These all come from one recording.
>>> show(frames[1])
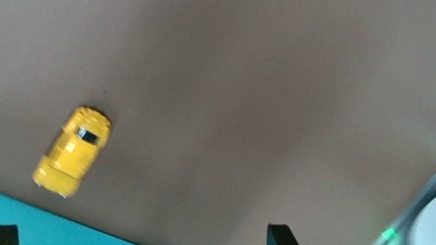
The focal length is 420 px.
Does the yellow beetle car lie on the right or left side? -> left
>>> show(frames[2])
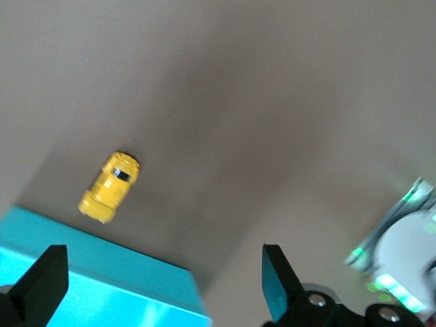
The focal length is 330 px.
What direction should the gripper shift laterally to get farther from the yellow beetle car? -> right
